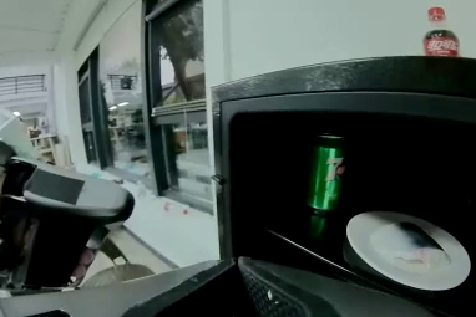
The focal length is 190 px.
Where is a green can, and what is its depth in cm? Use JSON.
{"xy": [329, 153], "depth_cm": 24.2}
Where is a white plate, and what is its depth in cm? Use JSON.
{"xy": [400, 246], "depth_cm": 15.1}
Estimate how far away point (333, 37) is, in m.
0.377
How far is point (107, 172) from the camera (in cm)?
226.6
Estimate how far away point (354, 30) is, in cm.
34.2
